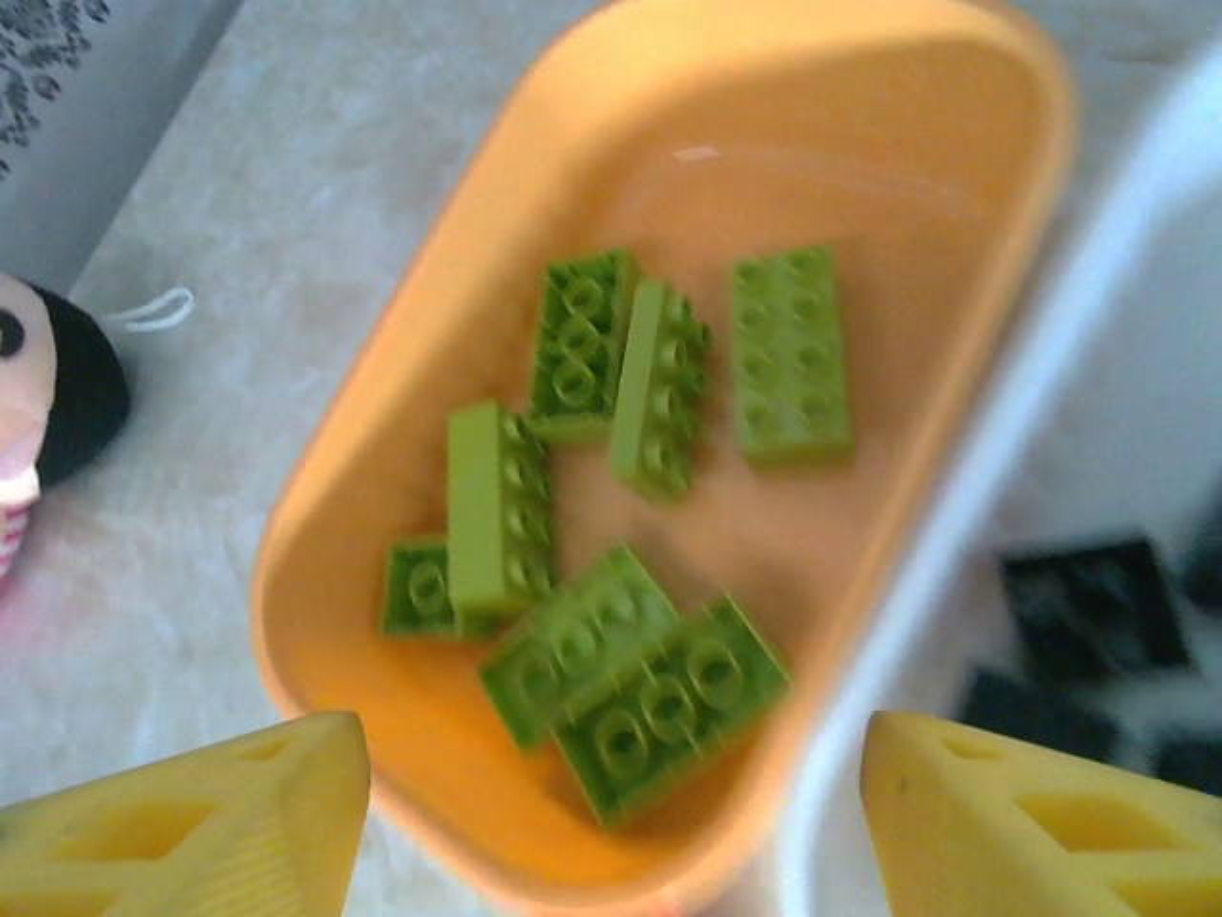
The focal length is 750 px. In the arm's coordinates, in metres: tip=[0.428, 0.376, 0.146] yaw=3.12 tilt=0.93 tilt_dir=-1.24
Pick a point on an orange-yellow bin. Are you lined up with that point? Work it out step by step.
Orange-yellow bin: pixel (697, 134)
Spot straight below the gripper: (750, 761)
Gap right in the image ~ -0.014 m
Gap up in the image ~ 0.211 m
Image right, in the arm's axes = (cos(yaw), sin(yaw)) = (cos(3.12), sin(3.12)) = (-1.000, 0.022)
Image up, in the arm's axes = (-sin(yaw), cos(yaw)) = (-0.022, -1.000)
Move = gap right * image right + gap up * image up = -0.014 * (-1.000, 0.022) + 0.211 * (-0.022, -1.000) = (0.009, -0.211) m
Target = tip + move = (0.428, 0.376) + (0.009, -0.211) = (0.437, 0.165) m
Length of the move = sqrt(0.009**2 + (-0.211)**2) = 0.211 m
Lined up (within 0.02 m)? 0.211 >= 0.02, so no
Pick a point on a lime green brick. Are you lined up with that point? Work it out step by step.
Lime green brick: pixel (787, 348)
Spot straight below the gripper: (750, 761)
Gap right in the image ~ 0.010 m
Gap up in the image ~ 0.114 m
Image right, in the arm's axes = (cos(yaw), sin(yaw)) = (cos(3.12), sin(3.12)) = (-1.000, 0.022)
Image up, in the arm's axes = (-sin(yaw), cos(yaw)) = (-0.022, -1.000)
Move = gap right * image right + gap up * image up = 0.010 * (-1.000, 0.022) + 0.114 * (-0.022, -1.000) = (-0.013, -0.114) m
Target = tip + move = (0.428, 0.376) + (-0.013, -0.114) = (0.415, 0.262) m
Length of the move = sqrt((-0.013)**2 + (-0.114)**2) = 0.115 m
Lined up (within 0.02 m)? 0.115 >= 0.02, so no
